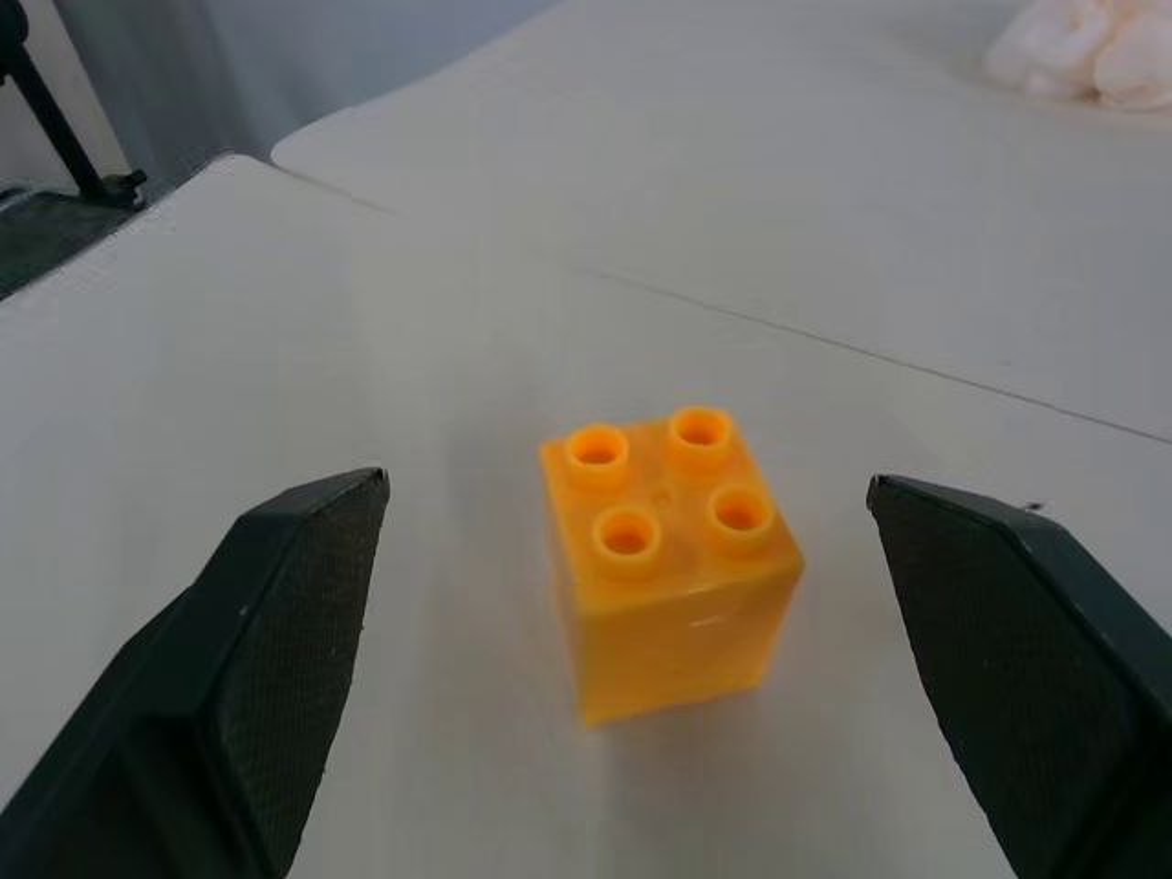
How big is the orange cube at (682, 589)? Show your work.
Actual span ≈ 4.8 cm
Endpoints: (651, 422), (703, 699)
Apparent span = √((703 − 651)² + (699 − 422)²) = 282 px
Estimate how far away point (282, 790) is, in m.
0.07
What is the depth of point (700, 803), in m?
0.11
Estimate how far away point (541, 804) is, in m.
0.11
